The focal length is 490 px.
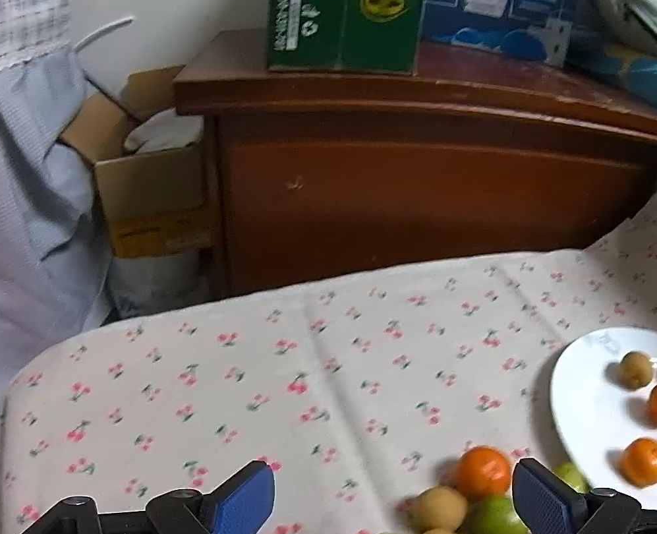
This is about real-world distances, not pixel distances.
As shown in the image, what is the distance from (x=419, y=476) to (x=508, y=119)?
0.974 feet

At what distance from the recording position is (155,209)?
1.805 feet

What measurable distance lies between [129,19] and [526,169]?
0.644m

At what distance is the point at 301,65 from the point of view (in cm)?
35.9

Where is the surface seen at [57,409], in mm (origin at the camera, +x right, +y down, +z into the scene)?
(-191, 88, 293)

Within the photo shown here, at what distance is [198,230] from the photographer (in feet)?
1.917

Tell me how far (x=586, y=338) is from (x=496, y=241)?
159 mm

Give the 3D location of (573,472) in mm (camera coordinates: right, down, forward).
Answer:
(142, 117, 243)

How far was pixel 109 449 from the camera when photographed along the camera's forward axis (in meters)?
0.271

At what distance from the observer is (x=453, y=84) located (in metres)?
0.368

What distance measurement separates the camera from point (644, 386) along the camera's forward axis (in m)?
0.309

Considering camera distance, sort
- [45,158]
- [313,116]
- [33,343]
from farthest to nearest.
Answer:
[33,343] > [45,158] > [313,116]

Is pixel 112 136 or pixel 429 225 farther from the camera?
pixel 112 136

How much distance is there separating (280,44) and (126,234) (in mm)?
325

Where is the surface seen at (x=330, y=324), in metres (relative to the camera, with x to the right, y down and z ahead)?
(0.001, 0.043, 0.370)

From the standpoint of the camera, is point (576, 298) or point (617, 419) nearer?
point (617, 419)

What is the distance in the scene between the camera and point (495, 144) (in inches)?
16.44

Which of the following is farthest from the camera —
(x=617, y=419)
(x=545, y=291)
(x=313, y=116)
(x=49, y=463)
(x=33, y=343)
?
(x=33, y=343)

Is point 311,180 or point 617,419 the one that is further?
point 311,180

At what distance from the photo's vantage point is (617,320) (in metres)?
0.393

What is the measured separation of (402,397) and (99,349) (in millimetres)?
225

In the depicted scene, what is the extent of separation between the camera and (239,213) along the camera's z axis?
43.2 cm

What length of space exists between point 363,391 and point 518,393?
11.1 centimetres
